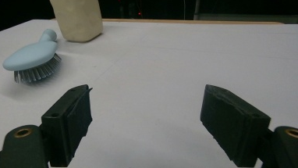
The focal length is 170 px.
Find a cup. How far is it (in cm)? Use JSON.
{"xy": [77, 17], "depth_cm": 34.5}
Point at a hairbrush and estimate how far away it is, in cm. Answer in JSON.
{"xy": [34, 54], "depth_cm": 23.8}
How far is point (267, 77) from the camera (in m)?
0.212
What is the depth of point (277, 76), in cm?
21.1
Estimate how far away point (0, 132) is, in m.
0.188
